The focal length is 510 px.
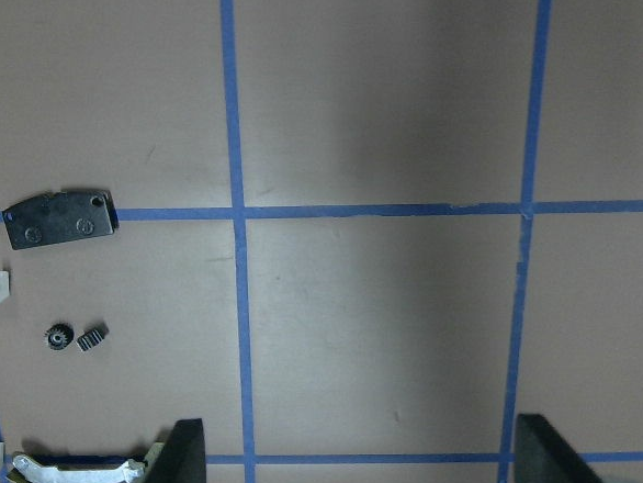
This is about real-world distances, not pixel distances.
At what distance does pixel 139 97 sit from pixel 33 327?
0.229 metres

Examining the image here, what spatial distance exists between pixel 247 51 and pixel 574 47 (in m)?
0.256

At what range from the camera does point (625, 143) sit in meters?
0.416

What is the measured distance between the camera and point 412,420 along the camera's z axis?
1.559 feet

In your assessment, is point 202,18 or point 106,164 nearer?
point 202,18

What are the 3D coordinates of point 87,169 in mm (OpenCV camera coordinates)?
(-195, -60, 422)

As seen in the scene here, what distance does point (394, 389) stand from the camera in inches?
18.43

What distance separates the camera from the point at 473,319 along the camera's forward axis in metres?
0.452

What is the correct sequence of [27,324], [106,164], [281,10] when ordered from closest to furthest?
1. [281,10]
2. [106,164]
3. [27,324]

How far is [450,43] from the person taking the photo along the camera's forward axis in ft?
1.308

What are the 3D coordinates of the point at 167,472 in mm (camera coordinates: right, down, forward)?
(-35, 53, 115)

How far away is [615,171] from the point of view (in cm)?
42.1

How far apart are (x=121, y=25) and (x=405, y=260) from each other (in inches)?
11.70

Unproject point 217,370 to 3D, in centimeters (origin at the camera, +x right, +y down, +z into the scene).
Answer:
(-9.5, 11.8, 46.4)

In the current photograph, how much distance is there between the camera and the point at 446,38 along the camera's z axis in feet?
1.305

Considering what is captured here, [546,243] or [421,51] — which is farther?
[546,243]

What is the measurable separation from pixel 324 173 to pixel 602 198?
0.233 m

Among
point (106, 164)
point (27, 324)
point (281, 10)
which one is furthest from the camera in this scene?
point (27, 324)

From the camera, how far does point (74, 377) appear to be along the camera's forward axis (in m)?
0.466

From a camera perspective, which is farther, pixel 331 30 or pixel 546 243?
pixel 546 243

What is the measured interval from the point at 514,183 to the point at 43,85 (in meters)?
0.391

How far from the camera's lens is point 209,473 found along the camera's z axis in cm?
49.0

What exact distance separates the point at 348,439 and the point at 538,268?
0.766 feet
